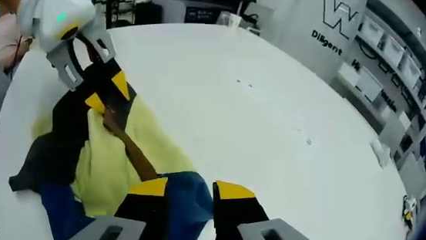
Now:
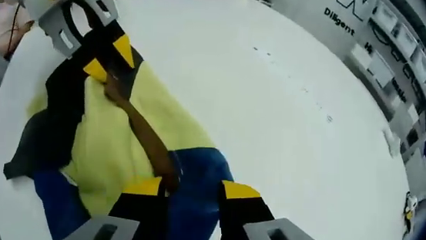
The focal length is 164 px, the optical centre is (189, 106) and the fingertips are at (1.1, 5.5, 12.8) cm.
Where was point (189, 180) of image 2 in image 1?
[176, 197]
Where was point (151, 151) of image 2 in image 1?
[143, 174]
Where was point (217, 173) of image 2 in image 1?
[199, 193]
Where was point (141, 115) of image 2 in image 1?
[135, 144]
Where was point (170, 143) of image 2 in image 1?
[159, 167]
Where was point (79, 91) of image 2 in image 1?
[82, 121]
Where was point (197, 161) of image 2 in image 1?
[182, 183]
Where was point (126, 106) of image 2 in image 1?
[122, 135]
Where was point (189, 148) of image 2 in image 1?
[175, 172]
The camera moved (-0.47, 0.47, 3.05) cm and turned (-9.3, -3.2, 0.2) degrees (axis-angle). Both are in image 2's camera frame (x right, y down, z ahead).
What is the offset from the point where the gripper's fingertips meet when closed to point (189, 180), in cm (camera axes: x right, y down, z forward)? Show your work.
Same point in image 1: (176, 197)
Lens distortion: too large to triangulate
Estimated depth ≈ 13.7 cm
Right of the camera ≈ 0.0 cm
Down from the camera ≈ 6.7 cm
Offset = (right, down, depth) - fingertips = (0.0, 6.7, 13.7) - (1.1, 5.5, 12.8) = (-1.1, 1.2, 0.9) cm
Would the fingertips close on that exact spot? maybe
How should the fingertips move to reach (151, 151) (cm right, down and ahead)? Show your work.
Same point in image 1: (143, 174)
Lens distortion: small
With the camera's turn undone = (143, 174) rotated by (9.3, 3.2, -0.2) degrees = (155, 144)
Shift in y = 144 - 151 = -7 px, too small to triangulate
Estimated depth ≈ 15.3 cm
Right of the camera ≈ -3.7 cm
Down from the camera ≈ 4.5 cm
Offset = (right, down, depth) - fingertips = (-3.7, 4.5, 15.3) - (1.1, 5.5, 12.8) = (-4.8, -1.0, 2.5) cm
Would the fingertips close on that exact spot? no
